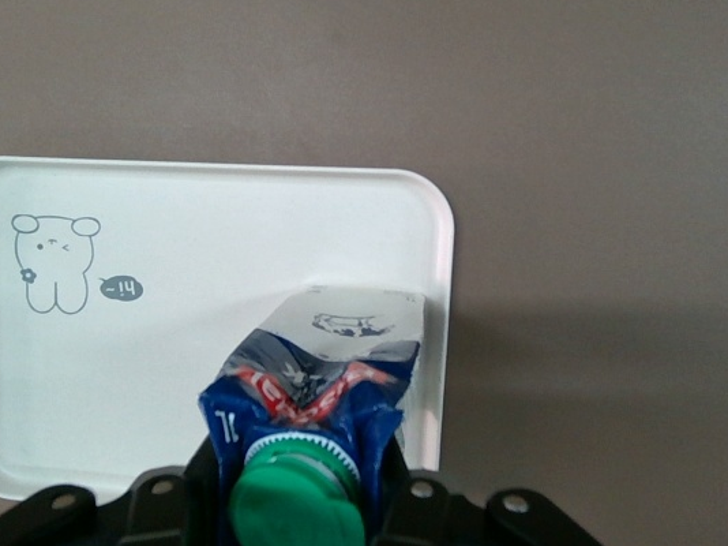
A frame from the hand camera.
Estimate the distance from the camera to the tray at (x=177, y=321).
About 32.6 centimetres.
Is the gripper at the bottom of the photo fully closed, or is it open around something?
The gripper is open around an item positioned between its jaws.
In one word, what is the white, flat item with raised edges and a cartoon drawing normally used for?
Serving
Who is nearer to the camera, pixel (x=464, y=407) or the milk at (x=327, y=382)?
The milk at (x=327, y=382).
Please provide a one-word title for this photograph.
Grasping
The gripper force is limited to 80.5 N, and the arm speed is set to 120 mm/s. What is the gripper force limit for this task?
The gripper force limit is 80.5 N.
